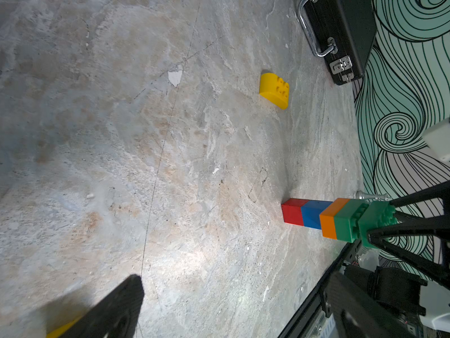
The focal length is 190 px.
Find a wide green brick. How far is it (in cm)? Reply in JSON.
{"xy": [346, 227], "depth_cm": 24.1}
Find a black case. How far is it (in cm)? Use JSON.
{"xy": [342, 20], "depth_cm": 38.3}
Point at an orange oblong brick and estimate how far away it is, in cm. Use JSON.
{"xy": [327, 215], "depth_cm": 25.8}
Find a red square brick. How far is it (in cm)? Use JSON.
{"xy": [292, 214], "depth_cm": 32.2}
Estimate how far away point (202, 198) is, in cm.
23.7
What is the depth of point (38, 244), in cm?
14.5
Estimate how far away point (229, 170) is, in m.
0.265
